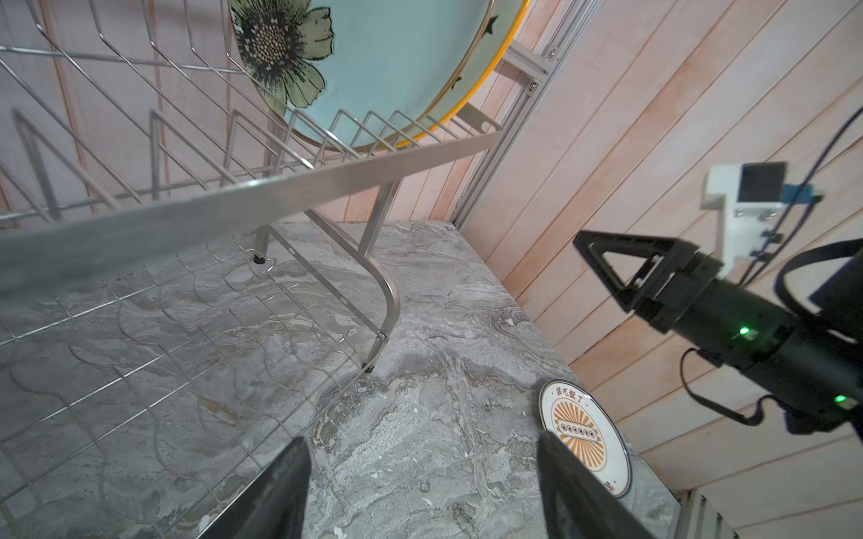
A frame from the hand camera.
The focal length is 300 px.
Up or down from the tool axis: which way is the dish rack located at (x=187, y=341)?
Down
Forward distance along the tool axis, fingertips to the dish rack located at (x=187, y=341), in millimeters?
211 mm
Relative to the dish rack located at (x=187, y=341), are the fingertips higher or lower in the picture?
Lower
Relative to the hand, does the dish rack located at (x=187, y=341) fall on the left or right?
Left
